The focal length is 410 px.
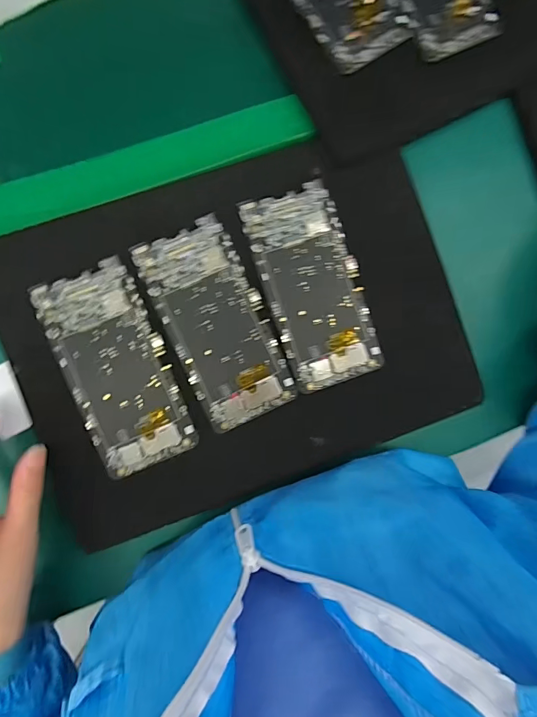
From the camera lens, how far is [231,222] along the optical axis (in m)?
0.32

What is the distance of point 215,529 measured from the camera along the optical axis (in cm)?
28.0

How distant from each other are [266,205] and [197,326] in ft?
0.36

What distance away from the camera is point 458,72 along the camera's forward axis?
1.133ft

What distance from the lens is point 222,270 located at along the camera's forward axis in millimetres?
318

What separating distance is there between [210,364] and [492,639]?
0.762 feet

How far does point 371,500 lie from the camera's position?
0.868 ft

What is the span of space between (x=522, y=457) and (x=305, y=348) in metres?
0.21

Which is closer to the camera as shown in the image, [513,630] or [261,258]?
[513,630]

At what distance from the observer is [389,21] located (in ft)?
1.10

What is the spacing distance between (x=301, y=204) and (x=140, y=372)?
0.18 metres

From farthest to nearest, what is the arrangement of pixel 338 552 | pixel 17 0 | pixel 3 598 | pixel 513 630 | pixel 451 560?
pixel 17 0, pixel 3 598, pixel 338 552, pixel 451 560, pixel 513 630

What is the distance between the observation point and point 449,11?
339mm

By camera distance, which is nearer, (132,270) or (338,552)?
(338,552)

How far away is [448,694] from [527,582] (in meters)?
0.08

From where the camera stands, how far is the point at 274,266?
12.67 inches

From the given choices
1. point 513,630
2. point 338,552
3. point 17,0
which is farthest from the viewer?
point 17,0

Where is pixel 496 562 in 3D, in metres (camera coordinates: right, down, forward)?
(0.117, 0.104, 0.210)

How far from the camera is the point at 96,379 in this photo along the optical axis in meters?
0.31

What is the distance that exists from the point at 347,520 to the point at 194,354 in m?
0.16

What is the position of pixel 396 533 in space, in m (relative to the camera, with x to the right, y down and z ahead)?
(0.074, 0.101, 0.238)

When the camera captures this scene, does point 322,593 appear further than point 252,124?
No

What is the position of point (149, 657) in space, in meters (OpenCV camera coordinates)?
(-0.064, 0.161, 0.222)
